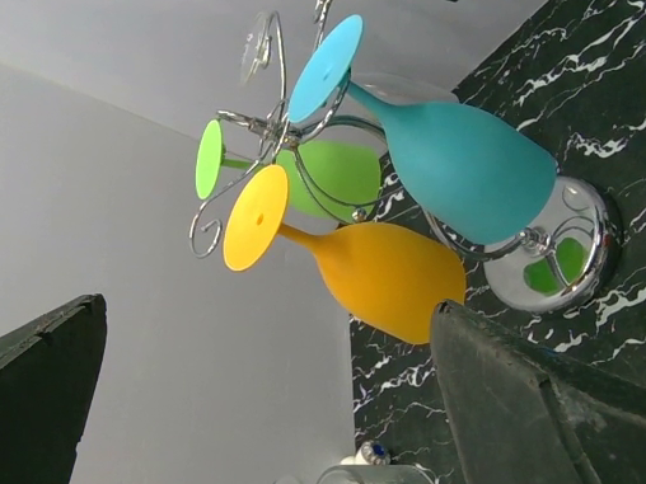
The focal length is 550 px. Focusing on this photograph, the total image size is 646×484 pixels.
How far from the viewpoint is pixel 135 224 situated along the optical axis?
0.741 m

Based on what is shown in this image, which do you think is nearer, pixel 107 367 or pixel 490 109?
pixel 107 367

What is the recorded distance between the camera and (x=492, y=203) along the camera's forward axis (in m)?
0.368

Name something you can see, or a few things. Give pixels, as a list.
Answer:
- wine glass rack (588,229)

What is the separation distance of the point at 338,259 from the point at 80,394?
0.278 meters

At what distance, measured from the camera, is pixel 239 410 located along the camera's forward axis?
0.699m

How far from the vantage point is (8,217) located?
2.120ft

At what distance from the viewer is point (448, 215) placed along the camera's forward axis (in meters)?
0.384

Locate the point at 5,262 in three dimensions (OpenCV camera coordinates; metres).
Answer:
(-0.378, 0.024, 0.621)

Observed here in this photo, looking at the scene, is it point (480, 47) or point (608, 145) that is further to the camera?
point (480, 47)

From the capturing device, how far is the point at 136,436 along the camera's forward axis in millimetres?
613

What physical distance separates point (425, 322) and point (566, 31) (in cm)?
43.7

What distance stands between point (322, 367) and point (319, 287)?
0.432ft

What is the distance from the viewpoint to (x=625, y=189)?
0.531 meters

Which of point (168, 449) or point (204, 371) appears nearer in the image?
point (168, 449)

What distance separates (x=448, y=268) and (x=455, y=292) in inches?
0.74

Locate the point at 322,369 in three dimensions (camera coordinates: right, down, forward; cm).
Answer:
(-0.3, 18.4, 80.0)

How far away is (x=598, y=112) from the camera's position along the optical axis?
1.913ft
